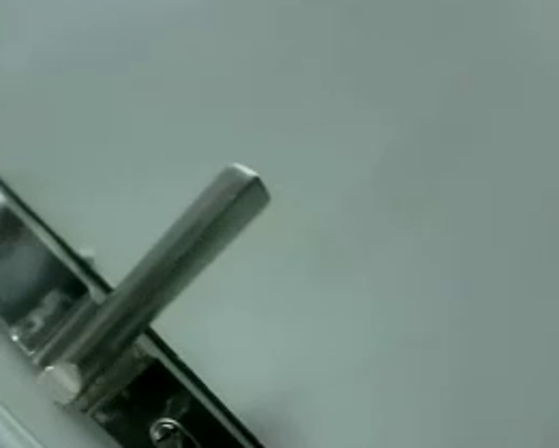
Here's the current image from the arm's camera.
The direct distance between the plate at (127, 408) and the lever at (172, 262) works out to 11.3 cm.
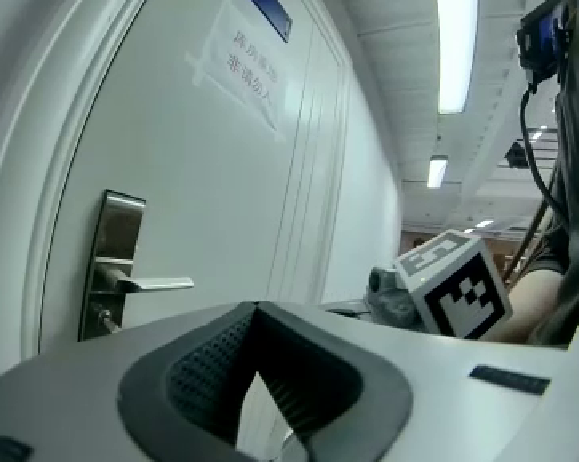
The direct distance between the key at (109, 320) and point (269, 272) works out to 46.9 cm.
